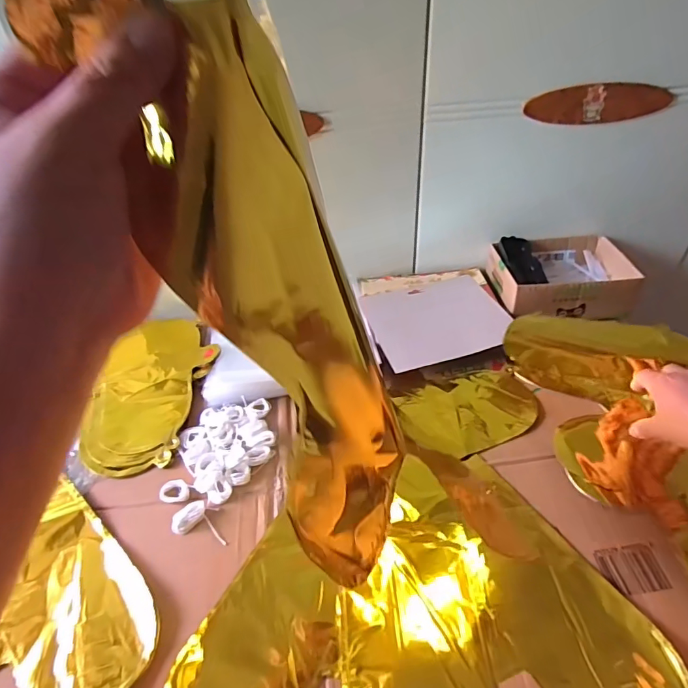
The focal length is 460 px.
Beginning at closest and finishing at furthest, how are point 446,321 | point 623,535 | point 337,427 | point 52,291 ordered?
point 52,291, point 337,427, point 623,535, point 446,321

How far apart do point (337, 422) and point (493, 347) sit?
458mm

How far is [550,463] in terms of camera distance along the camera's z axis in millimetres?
514

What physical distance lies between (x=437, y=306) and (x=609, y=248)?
0.29 metres

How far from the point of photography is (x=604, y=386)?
58.3 centimetres

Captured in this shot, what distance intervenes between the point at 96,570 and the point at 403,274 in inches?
22.52

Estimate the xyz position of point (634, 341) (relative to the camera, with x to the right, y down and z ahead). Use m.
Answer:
(0.357, -0.005, 0.565)

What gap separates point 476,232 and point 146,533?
0.60 metres

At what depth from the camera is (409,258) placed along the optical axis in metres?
0.77

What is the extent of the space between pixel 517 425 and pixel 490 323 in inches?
6.87

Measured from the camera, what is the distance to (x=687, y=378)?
18.21 inches

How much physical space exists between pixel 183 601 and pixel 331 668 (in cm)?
14.4

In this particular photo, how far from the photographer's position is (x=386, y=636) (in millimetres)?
408

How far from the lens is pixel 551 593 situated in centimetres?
42.4

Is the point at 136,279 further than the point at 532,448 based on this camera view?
No

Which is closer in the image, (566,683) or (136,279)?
(136,279)

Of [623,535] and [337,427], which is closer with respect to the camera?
[337,427]

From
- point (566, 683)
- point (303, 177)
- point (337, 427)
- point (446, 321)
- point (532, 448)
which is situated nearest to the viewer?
point (303, 177)

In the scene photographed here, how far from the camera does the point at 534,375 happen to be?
2.016 feet

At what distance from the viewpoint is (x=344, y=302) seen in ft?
0.77

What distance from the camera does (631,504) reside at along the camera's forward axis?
478 mm

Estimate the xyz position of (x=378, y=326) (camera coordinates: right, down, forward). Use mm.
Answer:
(50, -26, 660)

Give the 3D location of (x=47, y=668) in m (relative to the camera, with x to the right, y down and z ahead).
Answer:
(-0.255, 0.278, 0.410)
